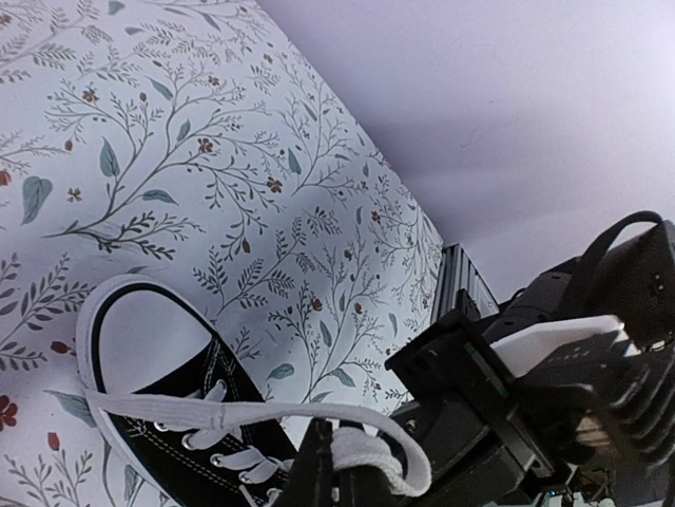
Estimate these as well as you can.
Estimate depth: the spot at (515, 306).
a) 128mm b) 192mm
b) 192mm
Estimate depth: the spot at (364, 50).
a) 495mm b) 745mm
a) 495mm
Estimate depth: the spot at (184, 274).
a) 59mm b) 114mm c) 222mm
c) 222mm
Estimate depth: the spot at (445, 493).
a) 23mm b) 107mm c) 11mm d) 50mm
b) 107mm
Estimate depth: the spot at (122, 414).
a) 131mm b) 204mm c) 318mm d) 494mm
a) 131mm
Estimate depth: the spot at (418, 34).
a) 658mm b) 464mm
b) 464mm
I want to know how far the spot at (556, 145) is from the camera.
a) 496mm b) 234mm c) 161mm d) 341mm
a) 496mm
